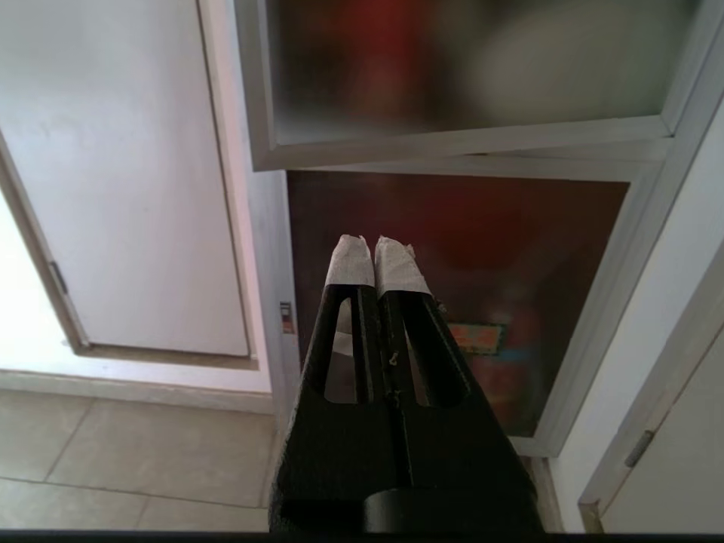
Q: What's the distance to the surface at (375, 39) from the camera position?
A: around 578mm
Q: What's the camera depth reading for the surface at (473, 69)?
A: around 627mm
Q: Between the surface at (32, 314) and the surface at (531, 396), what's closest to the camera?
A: the surface at (531, 396)
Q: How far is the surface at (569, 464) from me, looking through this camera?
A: around 1173mm
